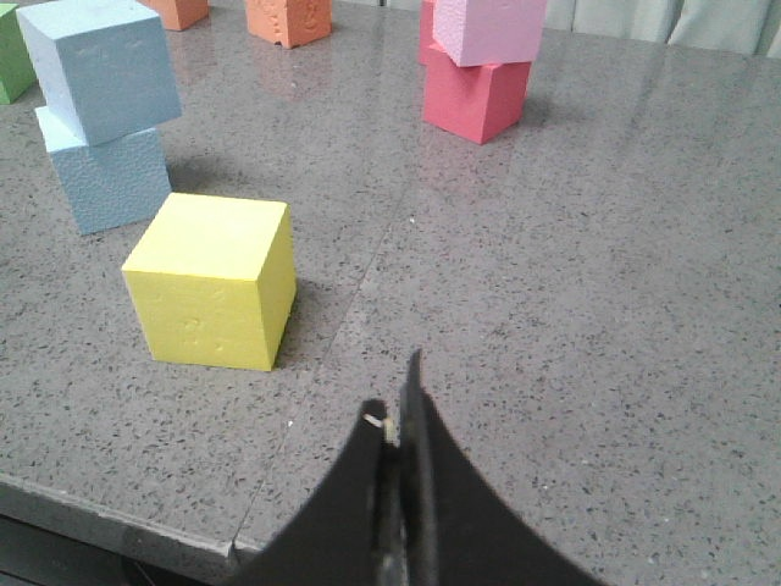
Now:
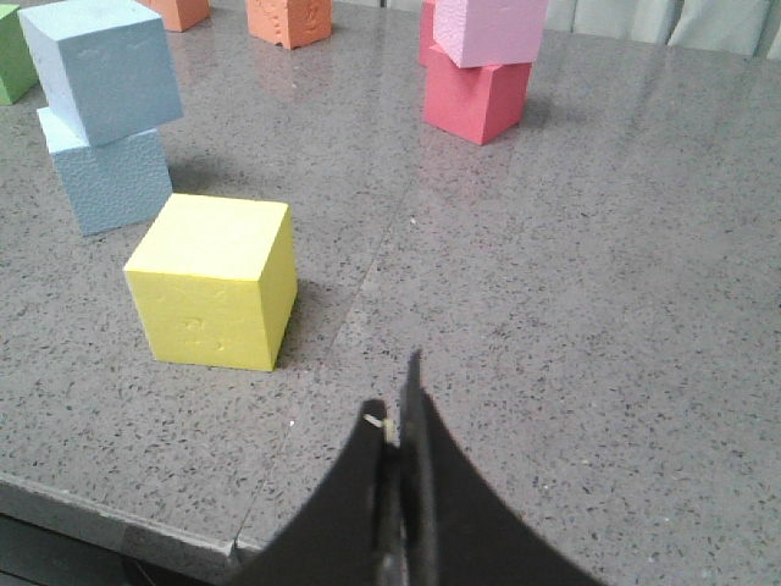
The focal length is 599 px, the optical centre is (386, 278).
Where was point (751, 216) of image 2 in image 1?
[751, 216]
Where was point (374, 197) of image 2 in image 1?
[373, 196]
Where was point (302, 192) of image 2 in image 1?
[301, 191]
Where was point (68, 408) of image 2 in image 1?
[66, 408]
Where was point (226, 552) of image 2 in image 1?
[224, 553]
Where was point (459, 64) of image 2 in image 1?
[458, 63]
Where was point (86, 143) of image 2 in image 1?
[84, 142]
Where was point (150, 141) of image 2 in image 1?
[149, 140]
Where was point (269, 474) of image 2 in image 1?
[267, 474]
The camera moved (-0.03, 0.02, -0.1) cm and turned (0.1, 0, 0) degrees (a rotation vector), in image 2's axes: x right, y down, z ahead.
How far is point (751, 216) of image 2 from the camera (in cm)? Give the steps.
Same point in image 1: (751, 216)
Lens distortion: small
Without the rotation = (751, 216) rotated by (-0.1, 0, 0) degrees = (751, 217)
Disparity in y = 217 − 216 = 1 px, too small to triangulate
Depth by eye ≈ 42.0 cm
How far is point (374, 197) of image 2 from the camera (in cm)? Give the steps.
Same point in image 1: (373, 196)
Lens distortion: small
Without the rotation = (373, 196) rotated by (-0.1, 0, 0) degrees = (373, 197)
Disparity in x = 373 − 374 = -1 px, too small to triangulate
Depth by eye ≈ 42.1 cm
